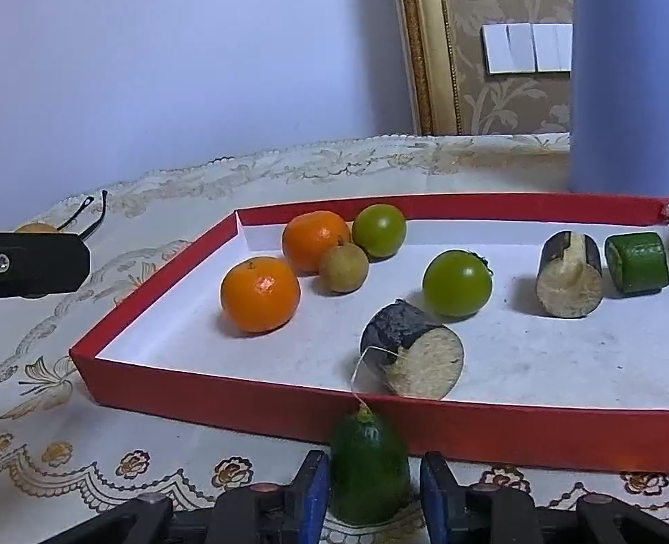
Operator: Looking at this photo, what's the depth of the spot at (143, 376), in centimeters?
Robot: Around 21.8 centimeters
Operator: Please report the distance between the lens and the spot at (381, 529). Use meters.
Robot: Around 0.156 meters
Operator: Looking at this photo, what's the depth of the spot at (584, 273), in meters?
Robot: Around 0.224 meters
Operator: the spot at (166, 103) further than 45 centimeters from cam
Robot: Yes
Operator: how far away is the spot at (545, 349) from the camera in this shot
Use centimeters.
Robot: Around 22.1 centimeters
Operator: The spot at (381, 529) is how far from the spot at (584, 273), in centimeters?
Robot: Around 15.2 centimeters
